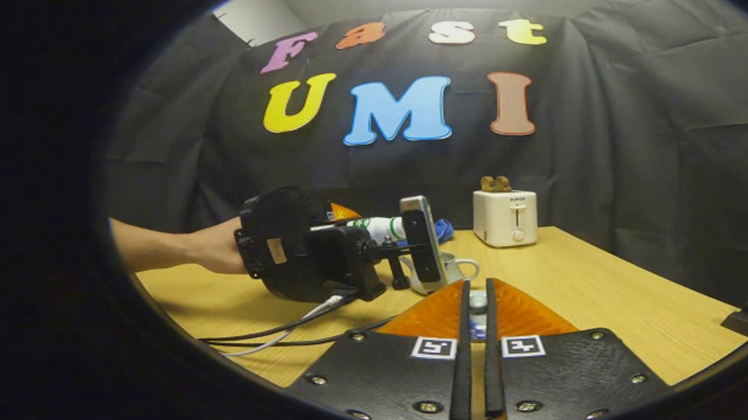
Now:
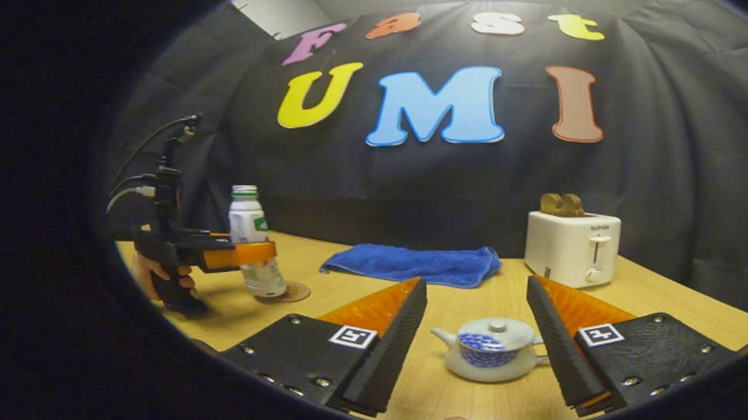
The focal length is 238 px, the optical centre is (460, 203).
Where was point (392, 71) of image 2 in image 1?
[361, 81]
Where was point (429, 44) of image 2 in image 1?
[392, 54]
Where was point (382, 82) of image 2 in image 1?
[353, 91]
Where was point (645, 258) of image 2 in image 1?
[573, 228]
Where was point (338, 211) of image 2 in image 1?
[323, 200]
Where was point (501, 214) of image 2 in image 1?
[451, 194]
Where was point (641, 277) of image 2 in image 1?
[569, 240]
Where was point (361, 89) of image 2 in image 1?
[336, 97]
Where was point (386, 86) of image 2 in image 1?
[357, 95]
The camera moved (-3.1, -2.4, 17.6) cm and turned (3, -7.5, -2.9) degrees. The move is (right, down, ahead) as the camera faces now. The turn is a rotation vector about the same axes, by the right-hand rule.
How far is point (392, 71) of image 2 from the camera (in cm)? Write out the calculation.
In image 1: (361, 81)
Lens distortion: too large to triangulate
Estimated depth ~ 59.7 cm
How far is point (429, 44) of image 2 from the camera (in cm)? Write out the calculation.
In image 1: (392, 54)
Lens distortion: too large to triangulate
Estimated depth ~ 57.9 cm
